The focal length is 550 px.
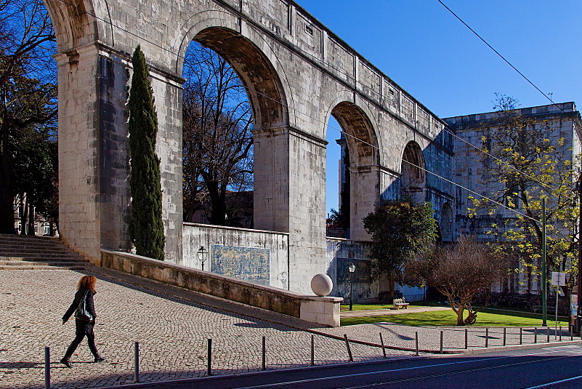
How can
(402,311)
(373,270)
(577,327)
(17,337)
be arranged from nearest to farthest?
1. (17,337)
2. (577,327)
3. (402,311)
4. (373,270)

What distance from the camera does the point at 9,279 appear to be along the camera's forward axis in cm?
1304

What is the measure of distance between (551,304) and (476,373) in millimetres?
28894

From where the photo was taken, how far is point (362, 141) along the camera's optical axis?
33.2 metres

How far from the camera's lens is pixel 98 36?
16.3m

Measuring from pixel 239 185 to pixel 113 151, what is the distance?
1845 cm

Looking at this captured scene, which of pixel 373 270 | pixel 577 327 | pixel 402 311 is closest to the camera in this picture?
pixel 577 327

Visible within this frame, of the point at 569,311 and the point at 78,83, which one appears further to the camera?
the point at 569,311

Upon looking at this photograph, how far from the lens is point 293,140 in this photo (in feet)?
83.1

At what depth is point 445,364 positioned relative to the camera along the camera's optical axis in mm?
11741

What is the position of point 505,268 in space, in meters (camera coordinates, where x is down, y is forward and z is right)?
(4.13, 30.35, 11.96)

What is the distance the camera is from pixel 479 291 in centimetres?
2182

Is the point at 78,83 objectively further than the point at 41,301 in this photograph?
Yes

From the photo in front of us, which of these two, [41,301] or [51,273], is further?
[51,273]

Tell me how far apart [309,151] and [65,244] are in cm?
1285

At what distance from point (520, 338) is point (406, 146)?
24.4 m

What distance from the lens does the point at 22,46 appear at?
940 inches

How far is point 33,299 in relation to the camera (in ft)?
37.8

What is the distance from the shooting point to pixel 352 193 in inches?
1362

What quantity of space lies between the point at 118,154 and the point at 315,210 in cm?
1221

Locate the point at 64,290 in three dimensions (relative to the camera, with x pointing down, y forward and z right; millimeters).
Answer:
(2187, 12620, -5175)

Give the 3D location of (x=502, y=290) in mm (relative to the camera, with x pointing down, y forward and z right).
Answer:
(6792, 38592, 14993)

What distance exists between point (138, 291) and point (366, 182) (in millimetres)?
22162
